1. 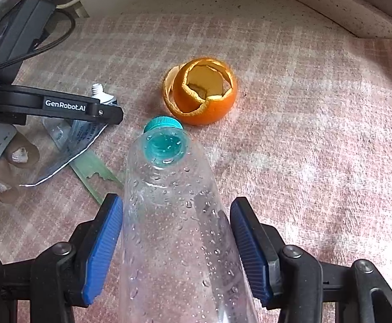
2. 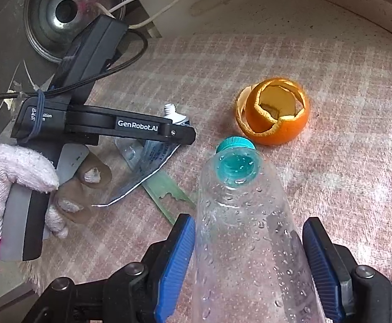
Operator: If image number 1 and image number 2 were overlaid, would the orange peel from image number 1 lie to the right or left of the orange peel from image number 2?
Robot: left
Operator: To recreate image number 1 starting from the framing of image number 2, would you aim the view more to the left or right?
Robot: right
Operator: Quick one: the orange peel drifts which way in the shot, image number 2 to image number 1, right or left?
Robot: left
